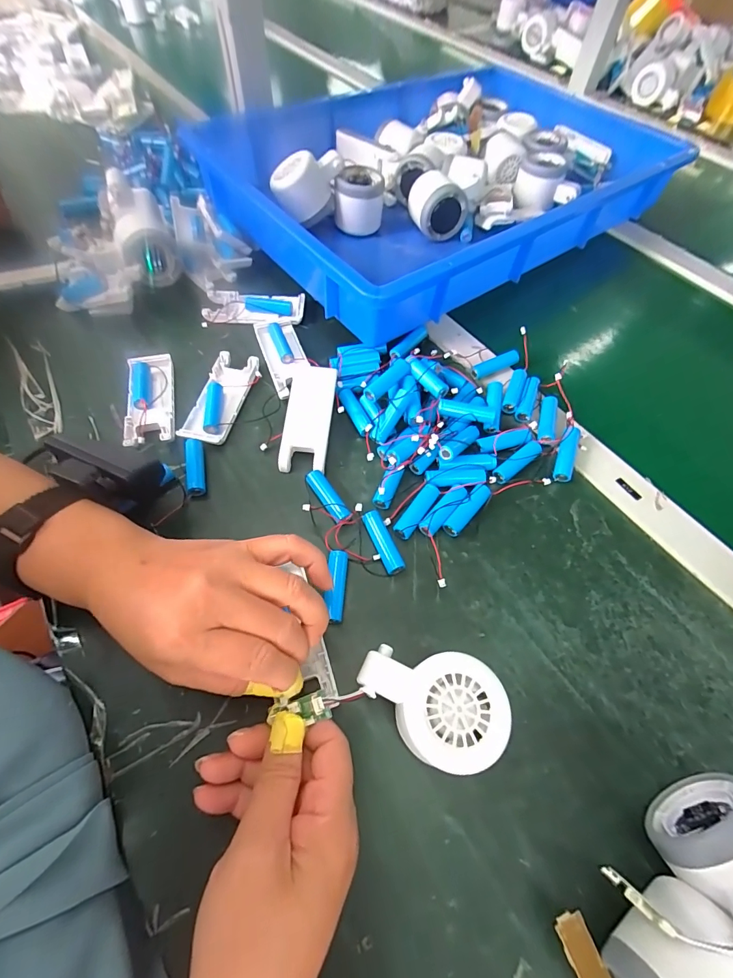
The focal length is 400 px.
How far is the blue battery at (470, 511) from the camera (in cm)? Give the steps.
Edge pixels: (488, 486), (447, 533)
Physical size ≈ 5.1 cm
Apparent size = sqrt((488 - 447)^2 + (533 - 486)^2) = 62 px
Distance = focal length * physical size / apparent size = 400 * 5.1 / 62 = 32.9 cm
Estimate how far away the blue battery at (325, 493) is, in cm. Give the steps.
Edge pixels: (309, 472), (344, 520)
Physical size ≈ 4.8 cm
Apparent size = sqrt((344 - 309)^2 + (520 - 472)^2) = 59 px
Distance = focal length * physical size / apparent size = 400 * 4.8 / 59 = 32.5 cm
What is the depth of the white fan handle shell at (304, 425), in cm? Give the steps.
Edge pixels: (304, 364), (288, 472)
Physical size ≈ 9.7 cm
Apparent size = sqrt((304 - 288)^2 + (472 - 364)^2) = 109 px
Distance = focal length * physical size / apparent size = 400 * 9.7 / 109 = 35.6 cm
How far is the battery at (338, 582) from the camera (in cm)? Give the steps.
Edge pixels: (339, 550), (331, 622)
Physical size ≈ 5.3 cm
Apparent size = sqrt((339 - 331)^2 + (622 - 550)^2) = 72 px
Distance = focal length * physical size / apparent size = 400 * 5.3 / 72 = 29.4 cm
